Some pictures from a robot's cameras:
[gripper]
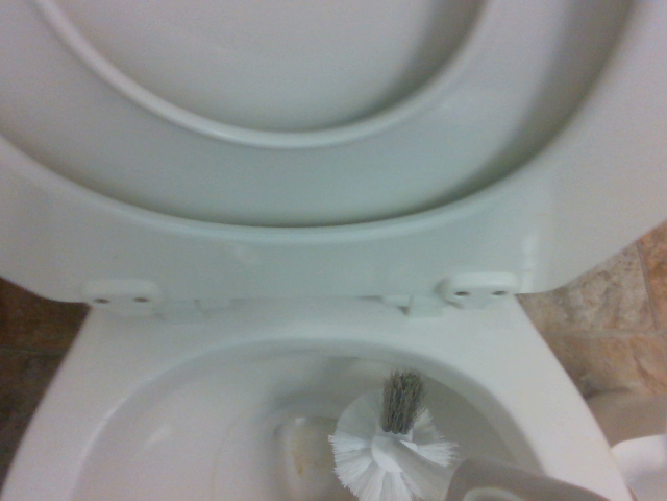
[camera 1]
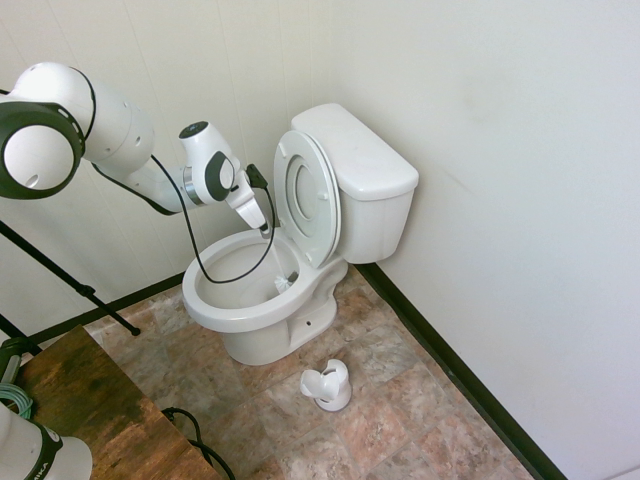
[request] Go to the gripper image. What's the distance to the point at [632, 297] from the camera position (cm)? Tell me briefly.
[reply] That's 75.1 centimetres.
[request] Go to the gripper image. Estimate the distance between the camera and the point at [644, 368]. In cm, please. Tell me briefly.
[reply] It's roughly 72.0 centimetres from the lens.
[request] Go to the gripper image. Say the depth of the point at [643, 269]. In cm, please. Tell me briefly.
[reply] About 76.6 centimetres.
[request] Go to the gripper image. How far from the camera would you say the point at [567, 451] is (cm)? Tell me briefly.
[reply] Somewhere near 35.3 centimetres.
